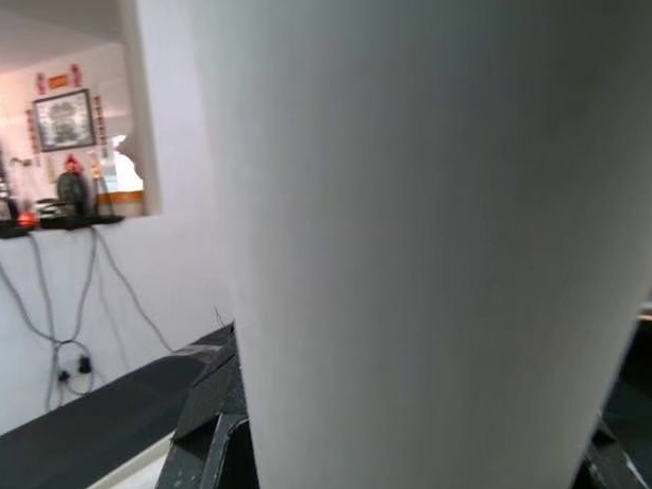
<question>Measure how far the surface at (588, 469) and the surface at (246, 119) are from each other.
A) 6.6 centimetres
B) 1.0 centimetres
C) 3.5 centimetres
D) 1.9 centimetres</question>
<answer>A</answer>
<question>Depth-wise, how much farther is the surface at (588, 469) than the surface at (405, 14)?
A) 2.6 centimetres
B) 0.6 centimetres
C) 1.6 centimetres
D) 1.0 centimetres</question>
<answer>A</answer>
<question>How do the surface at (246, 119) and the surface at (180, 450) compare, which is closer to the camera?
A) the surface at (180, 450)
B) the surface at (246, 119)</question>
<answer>B</answer>
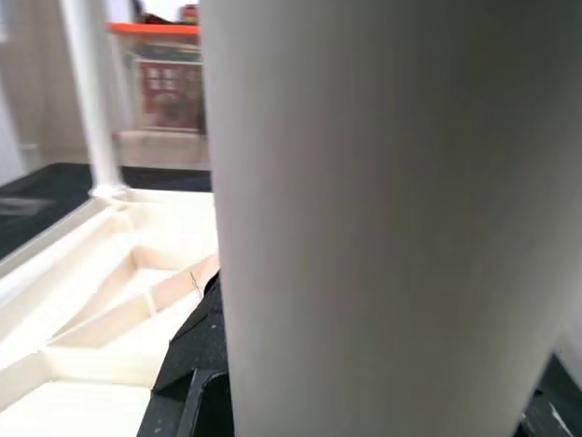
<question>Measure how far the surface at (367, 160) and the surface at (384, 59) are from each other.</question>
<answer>1.0 centimetres</answer>
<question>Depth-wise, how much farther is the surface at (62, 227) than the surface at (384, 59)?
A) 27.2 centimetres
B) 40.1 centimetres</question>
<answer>B</answer>
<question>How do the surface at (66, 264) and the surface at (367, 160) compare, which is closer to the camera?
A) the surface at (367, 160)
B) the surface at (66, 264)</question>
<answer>A</answer>
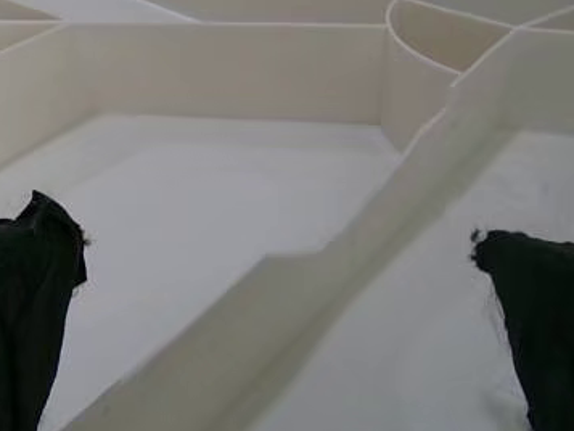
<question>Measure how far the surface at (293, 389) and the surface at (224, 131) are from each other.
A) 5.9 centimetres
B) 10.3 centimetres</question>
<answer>B</answer>
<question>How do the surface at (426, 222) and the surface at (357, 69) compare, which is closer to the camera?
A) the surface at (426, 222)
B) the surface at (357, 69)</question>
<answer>A</answer>
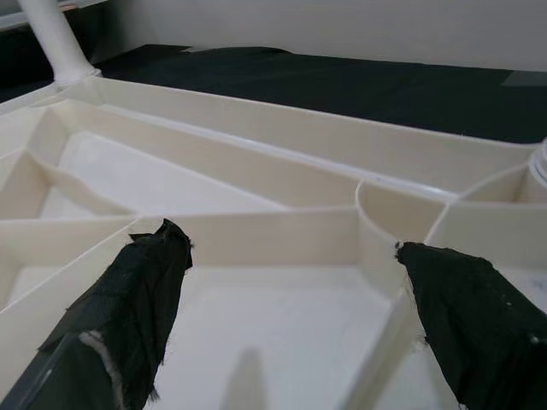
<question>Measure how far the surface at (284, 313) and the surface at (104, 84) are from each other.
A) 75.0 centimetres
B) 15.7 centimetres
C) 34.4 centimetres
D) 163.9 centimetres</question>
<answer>C</answer>
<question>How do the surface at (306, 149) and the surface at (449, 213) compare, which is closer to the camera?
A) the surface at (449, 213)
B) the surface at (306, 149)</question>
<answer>A</answer>
